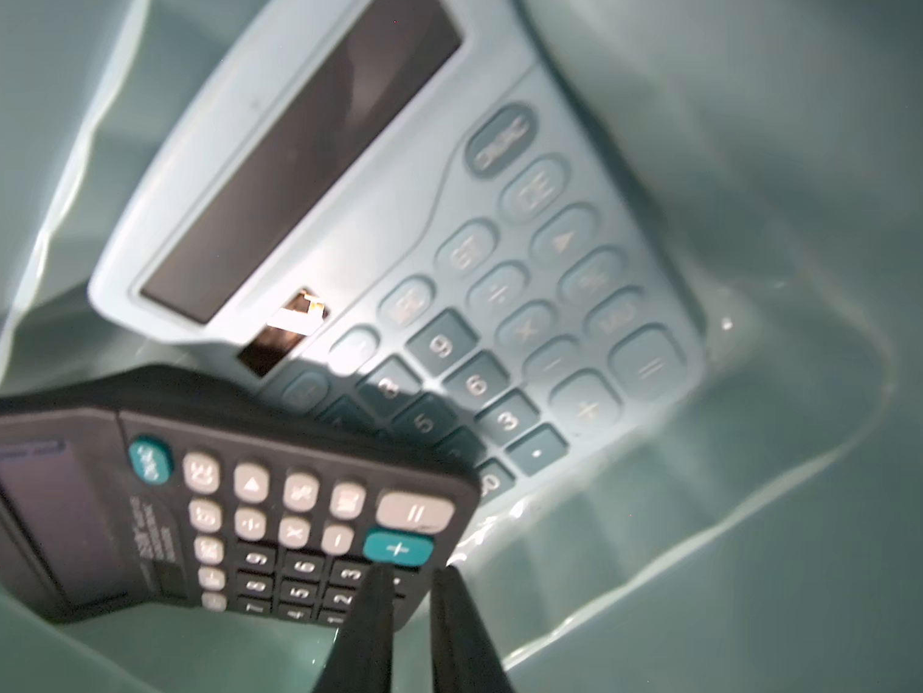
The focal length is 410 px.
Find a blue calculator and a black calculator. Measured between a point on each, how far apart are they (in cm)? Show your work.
Blue calculator: pixel (379, 237), depth ~ 10.6 cm
Black calculator: pixel (127, 488), depth ~ 11.3 cm
Difference in the image plane ~ 9.4 cm
Depth difference = 11.3 - 10.6 = 0.7 cm
Straight-line distance = sqrt(difference in the image plane**2 + depth difference**2) = sqrt(9.4**2 + 0.7**2) = 9.4 cm
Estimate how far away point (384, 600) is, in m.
0.082
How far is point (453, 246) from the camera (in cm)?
10.7
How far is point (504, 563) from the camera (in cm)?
15.5
